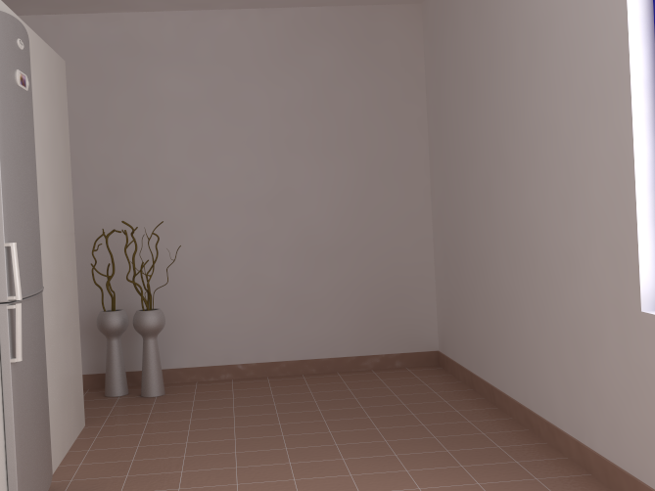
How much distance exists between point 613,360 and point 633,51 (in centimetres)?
114

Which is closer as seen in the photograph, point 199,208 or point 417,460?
point 417,460

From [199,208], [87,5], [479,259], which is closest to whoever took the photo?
[479,259]

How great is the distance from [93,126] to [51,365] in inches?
88.2

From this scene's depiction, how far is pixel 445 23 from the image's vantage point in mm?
5349

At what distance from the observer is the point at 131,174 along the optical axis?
18.9ft

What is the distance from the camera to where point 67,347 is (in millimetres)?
4344

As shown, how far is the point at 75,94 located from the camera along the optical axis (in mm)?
5696

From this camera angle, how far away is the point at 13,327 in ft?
10.2

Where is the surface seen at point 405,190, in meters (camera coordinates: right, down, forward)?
(0.54, -0.38, 5.98)

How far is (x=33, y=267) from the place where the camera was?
3.37 m

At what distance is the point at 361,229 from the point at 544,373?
2188 mm

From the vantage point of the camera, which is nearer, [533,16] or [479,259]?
[533,16]

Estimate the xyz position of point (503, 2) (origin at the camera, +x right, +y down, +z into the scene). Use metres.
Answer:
(0.87, -1.20, 4.27)

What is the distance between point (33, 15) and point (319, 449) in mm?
3490

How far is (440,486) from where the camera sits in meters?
3.48

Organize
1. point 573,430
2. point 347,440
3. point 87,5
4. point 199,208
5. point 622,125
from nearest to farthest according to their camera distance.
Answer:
point 622,125
point 573,430
point 347,440
point 87,5
point 199,208

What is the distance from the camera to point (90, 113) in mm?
5714

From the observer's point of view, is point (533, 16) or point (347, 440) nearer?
point (533, 16)

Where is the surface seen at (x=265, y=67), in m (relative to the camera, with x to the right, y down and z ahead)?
(-0.42, -1.20, 5.84)

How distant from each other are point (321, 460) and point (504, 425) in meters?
1.01

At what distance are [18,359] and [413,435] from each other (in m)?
1.98

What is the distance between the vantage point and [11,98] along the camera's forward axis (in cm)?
317
